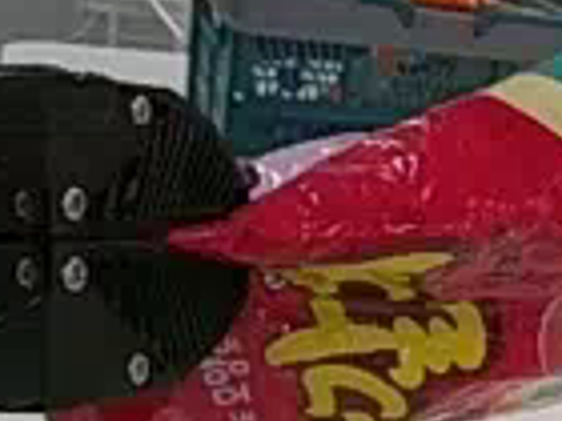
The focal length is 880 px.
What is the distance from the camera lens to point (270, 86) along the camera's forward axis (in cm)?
65.1

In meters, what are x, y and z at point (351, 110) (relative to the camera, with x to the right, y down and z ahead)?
(0.054, -0.076, 0.670)

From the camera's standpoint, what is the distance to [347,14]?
0.629 metres

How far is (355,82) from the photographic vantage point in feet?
2.170

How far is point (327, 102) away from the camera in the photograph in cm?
66.3

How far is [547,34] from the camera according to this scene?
669 millimetres

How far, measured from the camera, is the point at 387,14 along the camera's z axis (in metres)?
0.633

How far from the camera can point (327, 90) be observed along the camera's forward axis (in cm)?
65.9

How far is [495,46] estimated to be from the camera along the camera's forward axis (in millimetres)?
661

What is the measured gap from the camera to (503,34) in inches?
25.79
